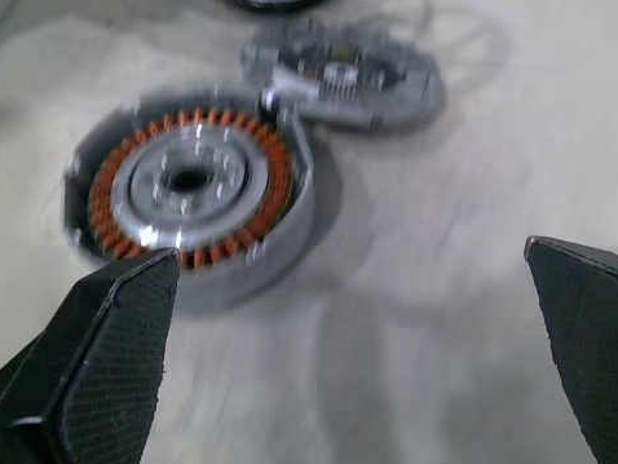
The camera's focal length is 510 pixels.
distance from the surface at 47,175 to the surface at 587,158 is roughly 23.9 centimeters
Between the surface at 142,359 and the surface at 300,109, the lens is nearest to the surface at 142,359.
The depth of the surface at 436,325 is 17.3 centimeters.
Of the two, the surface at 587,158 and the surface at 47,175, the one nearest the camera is the surface at 587,158.
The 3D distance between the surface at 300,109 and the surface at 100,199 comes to 8.7 centimeters.
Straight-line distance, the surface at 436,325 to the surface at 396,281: 2.1 centimeters.
